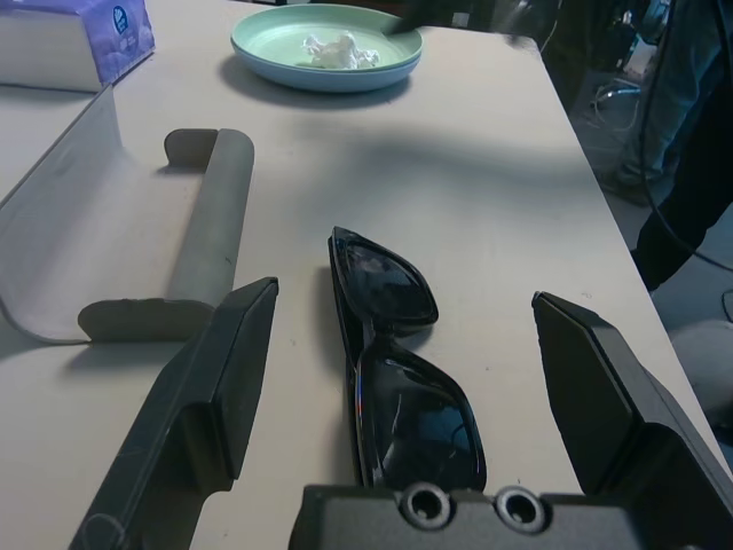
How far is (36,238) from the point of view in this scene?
0.23 m

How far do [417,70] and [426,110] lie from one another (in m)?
0.10

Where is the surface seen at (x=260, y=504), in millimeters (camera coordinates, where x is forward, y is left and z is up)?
(175, 41, -89)

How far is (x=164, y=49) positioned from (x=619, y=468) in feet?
1.90

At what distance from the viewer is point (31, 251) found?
222 mm

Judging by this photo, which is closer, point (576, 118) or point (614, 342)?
point (614, 342)

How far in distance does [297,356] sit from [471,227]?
0.15 m

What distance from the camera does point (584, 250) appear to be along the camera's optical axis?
0.993 ft

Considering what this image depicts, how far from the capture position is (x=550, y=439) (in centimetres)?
20.4

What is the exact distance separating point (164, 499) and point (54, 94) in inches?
17.81

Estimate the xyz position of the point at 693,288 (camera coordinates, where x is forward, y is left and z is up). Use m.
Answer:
(1.371, -0.998, -0.033)

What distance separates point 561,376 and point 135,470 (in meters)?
0.09

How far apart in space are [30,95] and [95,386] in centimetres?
32.5

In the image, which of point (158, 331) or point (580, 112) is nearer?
point (158, 331)

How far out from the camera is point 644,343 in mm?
248

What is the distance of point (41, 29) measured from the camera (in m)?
0.36

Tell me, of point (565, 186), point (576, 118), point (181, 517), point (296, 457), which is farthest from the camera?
point (576, 118)

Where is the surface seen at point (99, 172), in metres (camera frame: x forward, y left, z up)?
(0.294, 0.175, 0.069)

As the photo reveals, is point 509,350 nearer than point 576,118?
Yes

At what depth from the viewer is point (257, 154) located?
0.36m

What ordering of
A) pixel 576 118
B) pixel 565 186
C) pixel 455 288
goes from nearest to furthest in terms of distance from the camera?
pixel 455 288, pixel 565 186, pixel 576 118

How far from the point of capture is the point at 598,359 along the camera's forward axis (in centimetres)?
9.1

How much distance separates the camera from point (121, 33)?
1.351 feet
